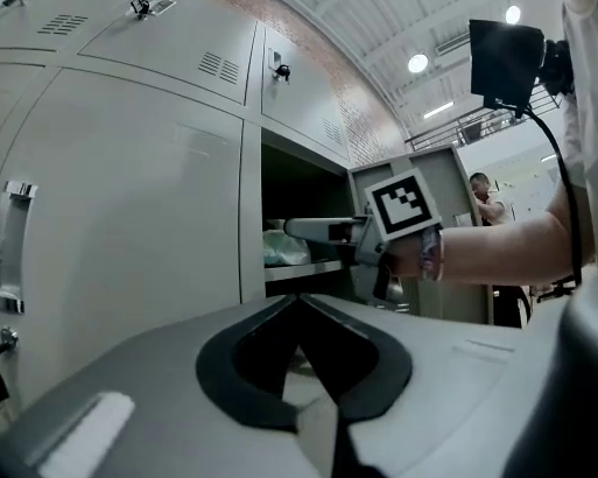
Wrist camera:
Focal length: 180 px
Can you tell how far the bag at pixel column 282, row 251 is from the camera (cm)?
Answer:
32.0 cm.
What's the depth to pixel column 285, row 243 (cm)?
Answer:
It's roughly 33.0 cm from the lens.
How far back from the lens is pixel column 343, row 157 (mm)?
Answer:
Depth: 391 mm.
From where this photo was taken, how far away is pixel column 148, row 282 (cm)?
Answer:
Roughly 12.2 cm.
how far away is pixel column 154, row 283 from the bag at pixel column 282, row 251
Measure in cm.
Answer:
Around 21.7 cm.
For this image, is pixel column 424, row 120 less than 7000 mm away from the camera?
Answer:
yes
